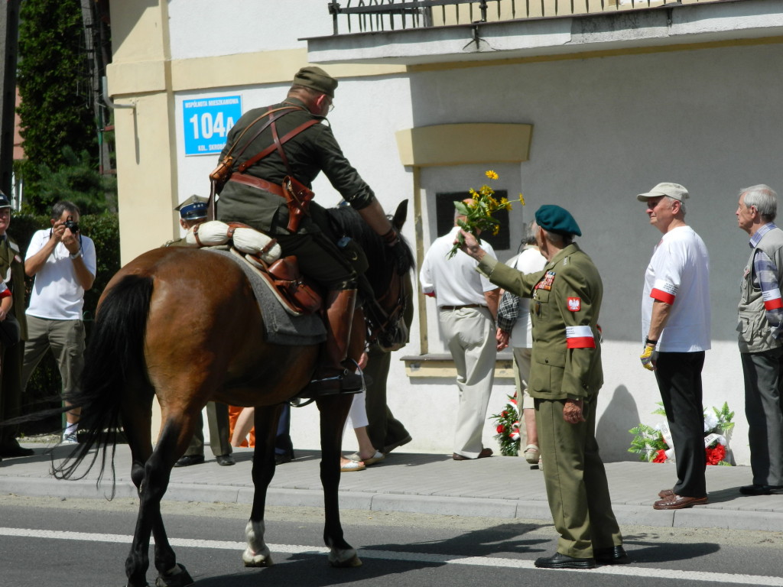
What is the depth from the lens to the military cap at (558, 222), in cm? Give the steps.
Opposite edges: (534, 217), (579, 227)
True size across the view ≈ 21.6 cm
Size in pixels = sqrt((579 - 534)^2 + (227 - 217)^2) = 46 px
Focal length ≈ 2910 px
Distance from the camera = focal length * true size / size in pixels = 2910 * 21.6 / 46 = 1366.4 cm
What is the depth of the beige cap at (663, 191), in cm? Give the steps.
Opposite edges: (637, 195), (689, 195)
True size across the view ≈ 27.6 cm
Size in pixels = 689 - 637 = 52 px
Distance from the camera = focal length * true size / size in pixels = 2910 * 27.6 / 52 = 1544.5 cm
